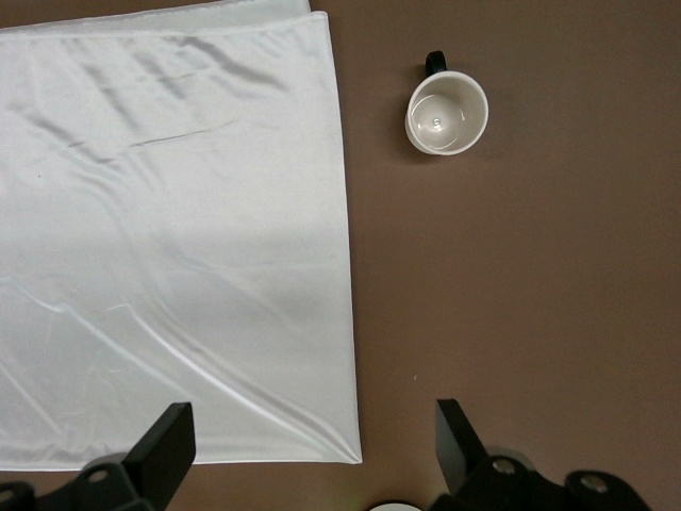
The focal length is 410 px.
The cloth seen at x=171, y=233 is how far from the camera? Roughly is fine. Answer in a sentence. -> In camera coordinates, the cloth seen at x=171, y=233 has a depth of 618 mm.
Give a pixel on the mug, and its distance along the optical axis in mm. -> x=447, y=113, 561 mm
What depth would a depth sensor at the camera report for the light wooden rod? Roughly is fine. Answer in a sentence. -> I'd need a view that shows the light wooden rod, and this one doesn't.
